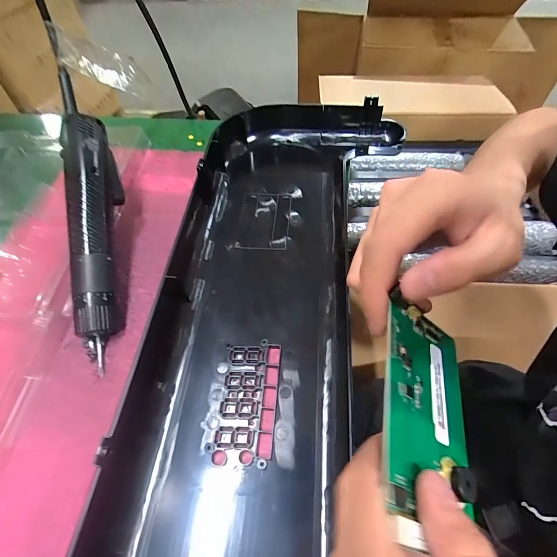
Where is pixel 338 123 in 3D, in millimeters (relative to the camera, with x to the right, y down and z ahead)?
(71, -186, 405)

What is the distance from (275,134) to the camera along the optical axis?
400 mm

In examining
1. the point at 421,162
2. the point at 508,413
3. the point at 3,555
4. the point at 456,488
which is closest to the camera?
the point at 456,488

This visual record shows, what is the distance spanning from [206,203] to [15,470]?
259mm

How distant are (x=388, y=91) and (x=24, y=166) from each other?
3.262 feet

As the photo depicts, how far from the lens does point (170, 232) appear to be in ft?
1.10

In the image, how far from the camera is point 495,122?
3.024 ft

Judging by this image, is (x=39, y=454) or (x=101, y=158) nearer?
(x=39, y=454)

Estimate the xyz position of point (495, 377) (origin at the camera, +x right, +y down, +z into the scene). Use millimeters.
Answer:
(264, 120, 406)

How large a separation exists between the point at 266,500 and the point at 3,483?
17.1cm

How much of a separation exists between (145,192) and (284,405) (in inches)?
10.75

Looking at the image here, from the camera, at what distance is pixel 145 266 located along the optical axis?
317 millimetres

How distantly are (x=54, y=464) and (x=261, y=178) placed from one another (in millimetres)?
315

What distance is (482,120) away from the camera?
2.991 feet

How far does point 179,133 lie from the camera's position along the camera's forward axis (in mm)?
453

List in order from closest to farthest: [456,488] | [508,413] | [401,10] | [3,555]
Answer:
[456,488], [3,555], [508,413], [401,10]

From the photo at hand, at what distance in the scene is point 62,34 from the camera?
0.962 ft

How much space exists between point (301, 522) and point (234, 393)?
88 mm

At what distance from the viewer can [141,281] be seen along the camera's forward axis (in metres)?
0.31

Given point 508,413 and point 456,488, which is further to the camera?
point 508,413

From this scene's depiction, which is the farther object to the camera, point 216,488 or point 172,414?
point 172,414

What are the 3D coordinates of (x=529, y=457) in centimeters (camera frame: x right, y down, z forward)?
(22.8, 16.3, 30.3)

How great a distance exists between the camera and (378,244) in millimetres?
162
